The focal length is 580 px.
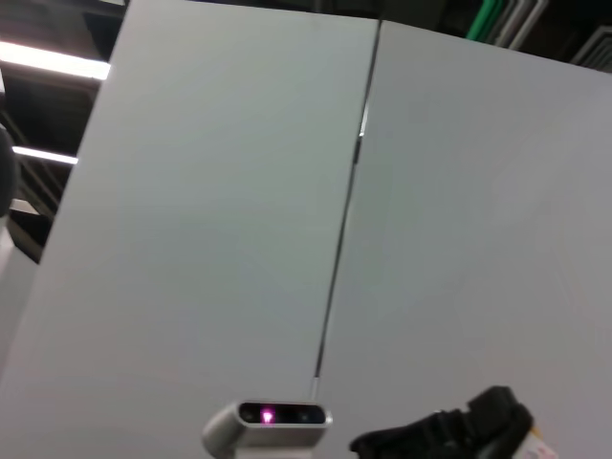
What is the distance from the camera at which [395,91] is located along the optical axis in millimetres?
856

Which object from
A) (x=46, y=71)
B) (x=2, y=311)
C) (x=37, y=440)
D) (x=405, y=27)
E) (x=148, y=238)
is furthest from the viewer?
(x=2, y=311)

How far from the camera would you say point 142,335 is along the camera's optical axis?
0.716m

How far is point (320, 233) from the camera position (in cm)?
78.0

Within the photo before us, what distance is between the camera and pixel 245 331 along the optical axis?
0.729 meters

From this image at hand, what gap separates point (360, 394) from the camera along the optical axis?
721 millimetres

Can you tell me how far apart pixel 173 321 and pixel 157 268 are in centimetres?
7.4

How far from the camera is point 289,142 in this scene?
822 mm

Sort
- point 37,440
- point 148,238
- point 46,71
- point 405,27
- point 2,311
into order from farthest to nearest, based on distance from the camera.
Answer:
point 2,311 → point 46,71 → point 405,27 → point 148,238 → point 37,440

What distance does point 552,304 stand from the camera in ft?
2.604

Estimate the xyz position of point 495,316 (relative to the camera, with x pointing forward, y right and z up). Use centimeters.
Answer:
(77.6, 24.4, -11.4)

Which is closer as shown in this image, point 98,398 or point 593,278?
point 98,398

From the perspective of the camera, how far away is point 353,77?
33.83 inches

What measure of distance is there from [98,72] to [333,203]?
2757 millimetres

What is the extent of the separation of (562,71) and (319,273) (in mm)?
500

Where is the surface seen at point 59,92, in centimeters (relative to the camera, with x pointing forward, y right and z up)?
(337.2, -145.7, 80.3)

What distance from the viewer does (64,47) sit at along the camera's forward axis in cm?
319.5

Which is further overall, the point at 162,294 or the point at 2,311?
the point at 2,311

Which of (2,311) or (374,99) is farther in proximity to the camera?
(2,311)

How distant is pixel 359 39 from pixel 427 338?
45.6cm

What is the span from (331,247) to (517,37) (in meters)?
2.150

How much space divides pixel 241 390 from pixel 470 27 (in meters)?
2.528

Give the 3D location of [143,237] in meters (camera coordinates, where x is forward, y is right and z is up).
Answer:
(0.763, -0.222, -0.008)
